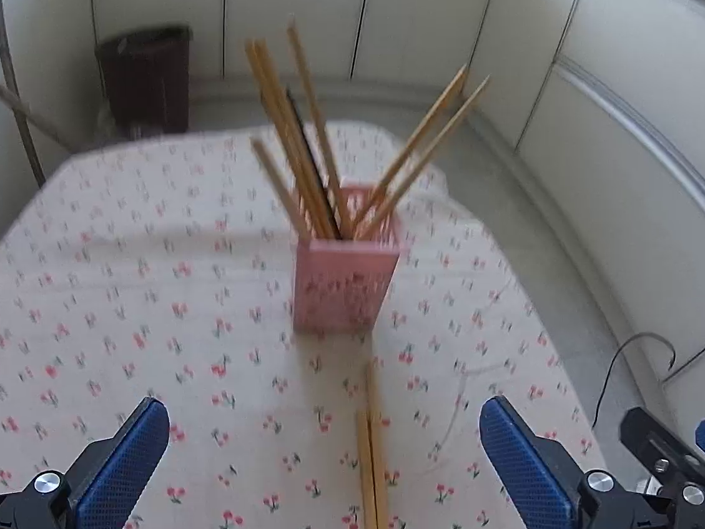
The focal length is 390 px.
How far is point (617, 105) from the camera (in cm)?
57.2
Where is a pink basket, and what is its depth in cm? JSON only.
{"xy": [342, 278], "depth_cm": 27.0}
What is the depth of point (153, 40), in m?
0.82
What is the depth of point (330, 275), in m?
0.27
